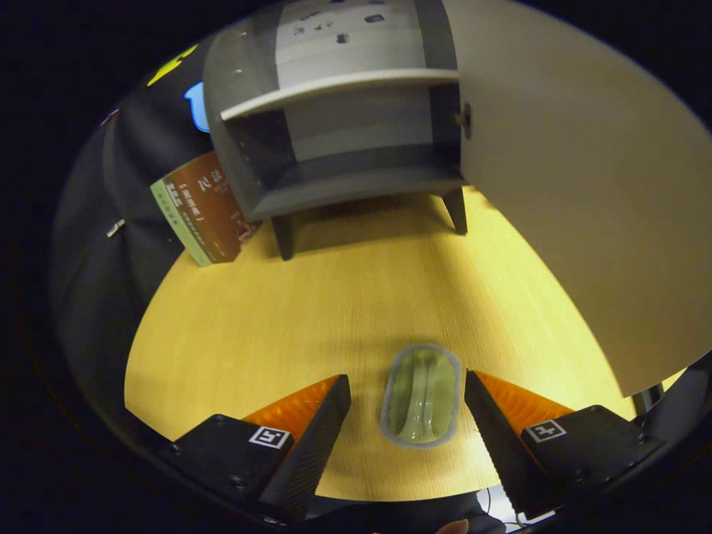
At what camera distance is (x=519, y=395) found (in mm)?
83

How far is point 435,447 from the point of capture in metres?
0.148

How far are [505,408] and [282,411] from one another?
0.343ft

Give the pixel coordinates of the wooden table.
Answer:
(282,320)

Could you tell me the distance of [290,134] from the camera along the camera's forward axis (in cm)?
43.8

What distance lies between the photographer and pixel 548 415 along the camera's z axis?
0.191 ft

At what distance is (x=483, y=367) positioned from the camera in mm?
192

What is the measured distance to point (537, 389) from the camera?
0.507ft

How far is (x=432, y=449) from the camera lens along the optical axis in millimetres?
148

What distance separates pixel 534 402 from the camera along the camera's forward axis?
7.3 cm

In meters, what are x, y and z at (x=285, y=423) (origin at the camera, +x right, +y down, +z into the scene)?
(-0.036, 0.077, 0.083)

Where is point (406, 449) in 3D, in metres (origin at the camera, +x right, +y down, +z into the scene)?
(0.033, 0.187, 0.155)

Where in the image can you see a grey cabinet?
(341, 134)
